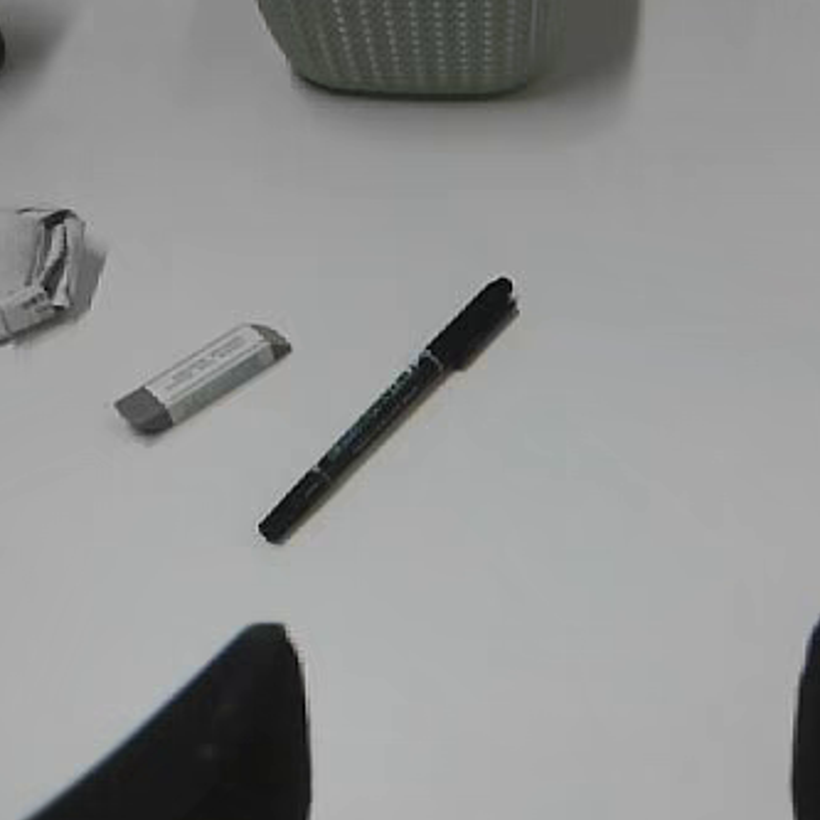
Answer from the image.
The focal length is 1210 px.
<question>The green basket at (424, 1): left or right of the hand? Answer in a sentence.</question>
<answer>To center on the green basket at (424, 1), the arm must translate left.</answer>
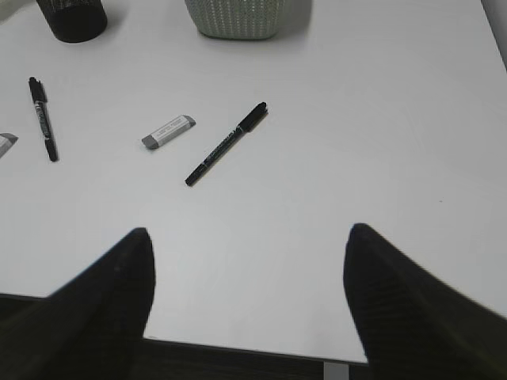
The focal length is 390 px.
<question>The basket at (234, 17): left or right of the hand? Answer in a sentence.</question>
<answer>To center on the basket at (234, 17), the arm must translate left.</answer>
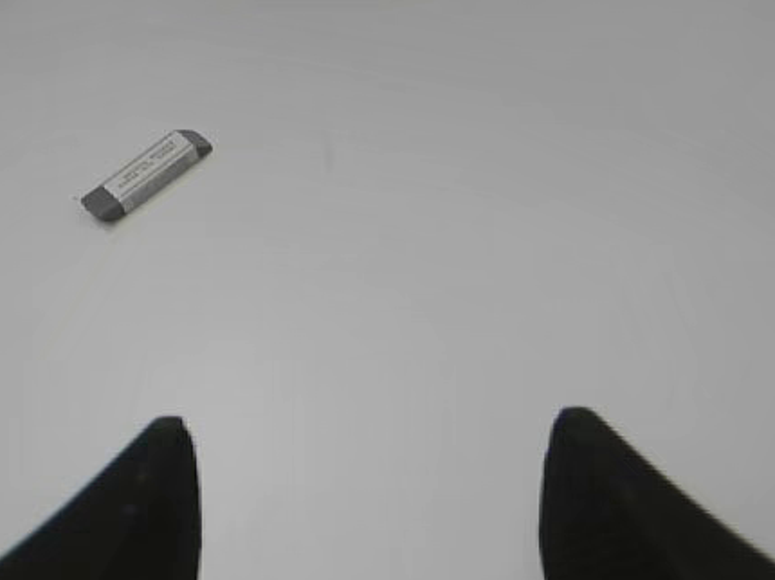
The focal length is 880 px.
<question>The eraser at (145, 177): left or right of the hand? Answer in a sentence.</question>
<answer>To center on the eraser at (145, 177), the arm must translate left.</answer>
